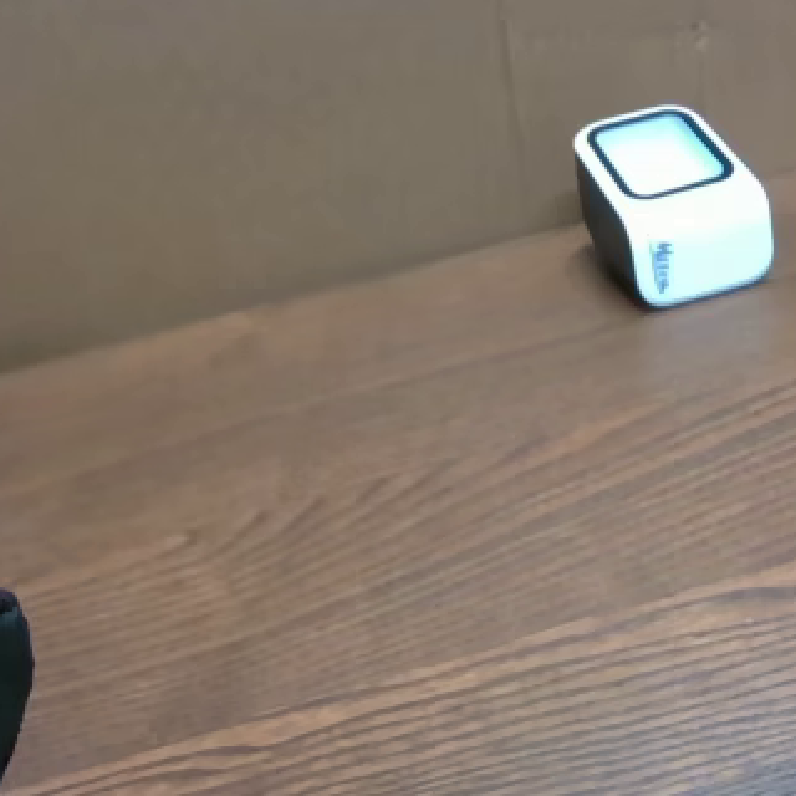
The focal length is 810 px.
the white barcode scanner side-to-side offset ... Right: 140mm
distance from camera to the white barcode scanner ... 491mm
